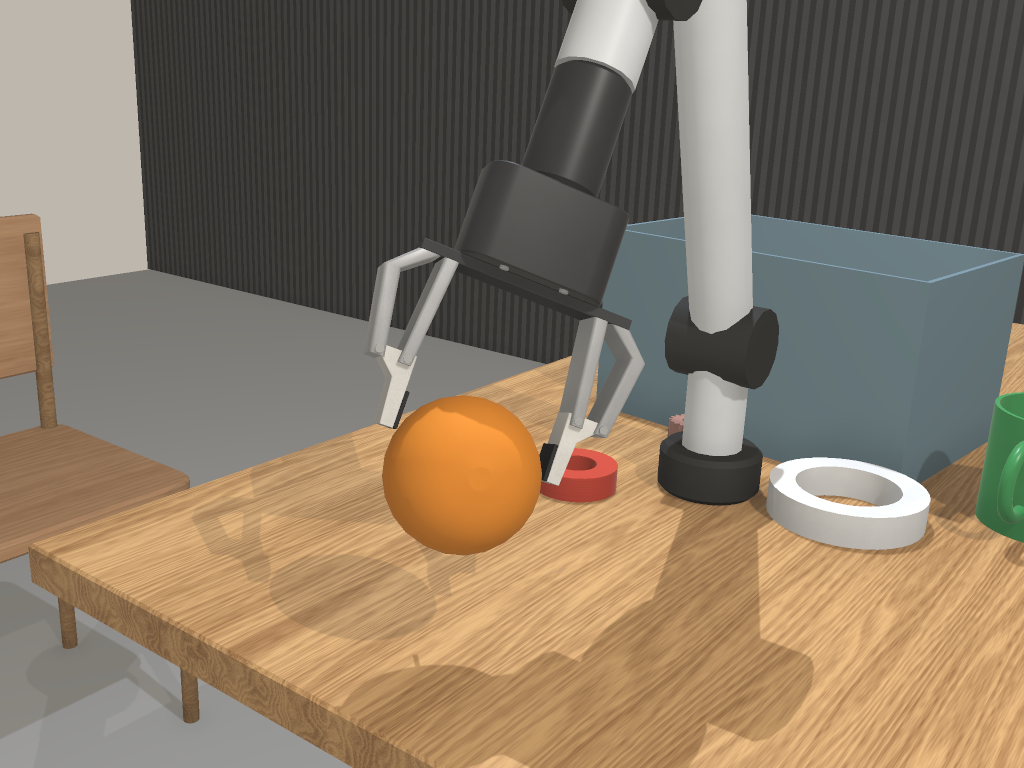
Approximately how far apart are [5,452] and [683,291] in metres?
1.39

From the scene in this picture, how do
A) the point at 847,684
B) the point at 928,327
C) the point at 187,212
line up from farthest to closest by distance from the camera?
the point at 187,212 → the point at 928,327 → the point at 847,684

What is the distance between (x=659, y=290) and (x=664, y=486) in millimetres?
206

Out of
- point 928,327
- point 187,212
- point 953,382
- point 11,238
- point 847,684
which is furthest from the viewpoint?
point 187,212

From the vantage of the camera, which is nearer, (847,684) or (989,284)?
(847,684)

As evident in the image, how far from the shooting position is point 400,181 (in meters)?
4.40

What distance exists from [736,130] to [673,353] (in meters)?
0.17

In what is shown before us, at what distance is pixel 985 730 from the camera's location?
53.7cm

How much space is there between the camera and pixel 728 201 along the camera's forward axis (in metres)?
0.71

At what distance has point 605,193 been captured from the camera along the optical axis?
12.544 feet

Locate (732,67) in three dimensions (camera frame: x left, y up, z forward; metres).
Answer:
(-0.139, 0.200, 0.669)

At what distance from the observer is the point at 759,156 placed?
3448 mm

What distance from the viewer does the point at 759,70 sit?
3.39 m

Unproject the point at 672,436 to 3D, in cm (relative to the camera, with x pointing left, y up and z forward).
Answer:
(-12.6, -4.1, 83.5)

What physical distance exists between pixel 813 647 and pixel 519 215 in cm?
29.8

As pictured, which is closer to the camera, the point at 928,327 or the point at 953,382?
the point at 928,327

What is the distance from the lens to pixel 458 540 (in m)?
0.52

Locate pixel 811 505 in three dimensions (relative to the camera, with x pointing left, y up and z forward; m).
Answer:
(-0.210, -0.085, 0.742)

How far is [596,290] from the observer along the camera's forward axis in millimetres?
553

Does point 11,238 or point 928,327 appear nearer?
point 928,327

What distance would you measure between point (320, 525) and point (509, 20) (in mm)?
3485

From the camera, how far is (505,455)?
0.52 m

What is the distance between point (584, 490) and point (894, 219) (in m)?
2.75
